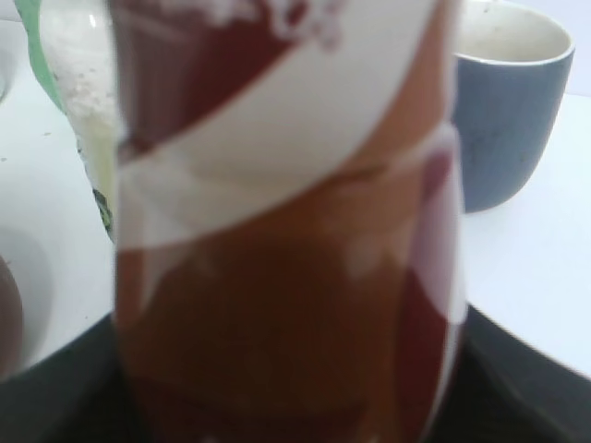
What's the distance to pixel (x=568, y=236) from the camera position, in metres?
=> 0.224 metres.
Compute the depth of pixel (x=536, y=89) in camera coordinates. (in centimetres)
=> 18.3 centimetres.
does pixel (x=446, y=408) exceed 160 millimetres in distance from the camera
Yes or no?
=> No.
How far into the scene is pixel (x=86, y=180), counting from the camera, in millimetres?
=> 240 millimetres.
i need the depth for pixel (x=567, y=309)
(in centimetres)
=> 19.4 centimetres.
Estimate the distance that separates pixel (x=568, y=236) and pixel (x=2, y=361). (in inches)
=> 9.6 inches.
